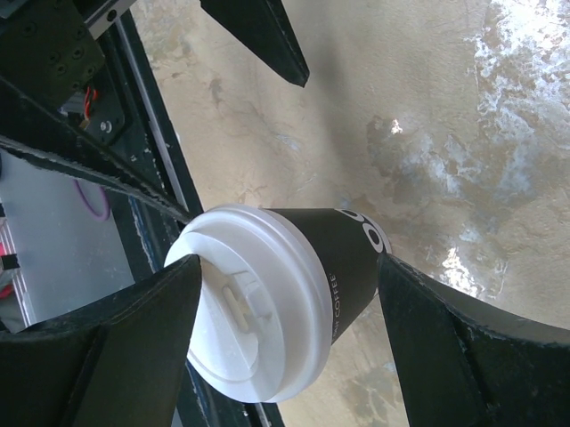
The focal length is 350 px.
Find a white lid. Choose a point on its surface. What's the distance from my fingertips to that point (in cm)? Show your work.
Where the fingertips would meet: at (288, 261), depth ≈ 14.9 cm
White lid: at (262, 334), depth ≈ 13.2 cm
Ahead = object depth − fingertip depth = 13.2 − 14.9 = -1.7 cm
Right of the fingertips ≈ -1.0 cm
Down from the fingertips ≈ 2.5 cm
Straight-line distance = √(ahead² + right² + down²) = √((-1.7)² + (-1.0)² + 2.5²) = 3.2 cm
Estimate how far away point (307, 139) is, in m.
0.26
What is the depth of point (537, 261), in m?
0.18
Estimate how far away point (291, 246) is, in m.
0.13
